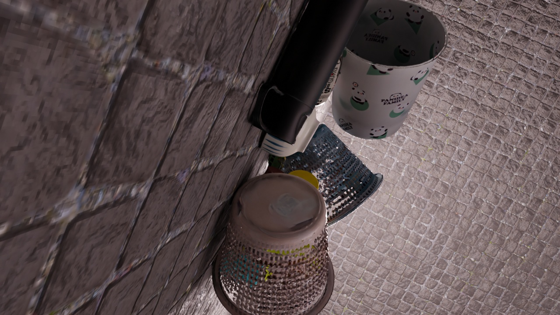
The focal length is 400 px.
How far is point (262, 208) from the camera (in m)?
0.819
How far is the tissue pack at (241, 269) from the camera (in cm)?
83.1
